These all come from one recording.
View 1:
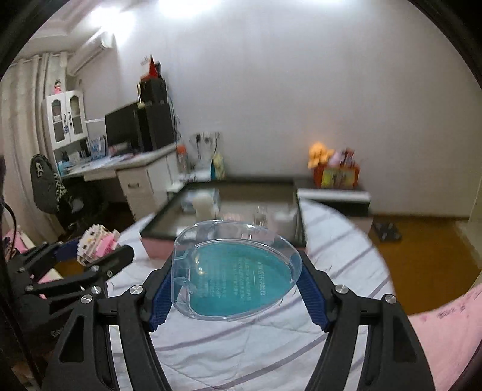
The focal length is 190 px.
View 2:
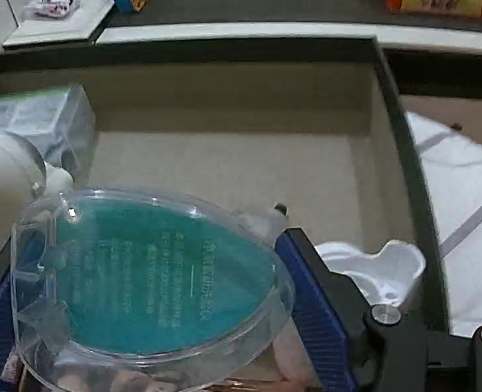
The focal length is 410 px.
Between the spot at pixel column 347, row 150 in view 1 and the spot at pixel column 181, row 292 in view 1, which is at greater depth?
Of the spot at pixel column 347, row 150 in view 1 and the spot at pixel column 181, row 292 in view 1, the one with the larger depth is the spot at pixel column 347, row 150 in view 1.
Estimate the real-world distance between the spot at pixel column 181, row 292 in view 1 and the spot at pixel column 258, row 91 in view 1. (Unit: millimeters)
The distance of the spot at pixel column 181, row 292 in view 1 from the spot at pixel column 258, row 91 in view 1 is about 1410 mm.
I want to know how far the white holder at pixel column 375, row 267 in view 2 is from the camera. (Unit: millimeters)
The distance from the camera to the white holder at pixel column 375, row 267 in view 2 is 141 mm.
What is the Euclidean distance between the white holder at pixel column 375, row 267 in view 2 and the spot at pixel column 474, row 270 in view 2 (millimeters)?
The estimated distance from the spot at pixel column 474, row 270 in view 2 to the white holder at pixel column 375, row 267 in view 2 is 82 mm.
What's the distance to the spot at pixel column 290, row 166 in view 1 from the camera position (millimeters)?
From the lens, the spot at pixel column 290, row 166 in view 1 is about 1399 mm away.
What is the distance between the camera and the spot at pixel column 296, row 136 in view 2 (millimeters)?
The camera depth at the spot at pixel column 296, row 136 in view 2 is 248 mm.
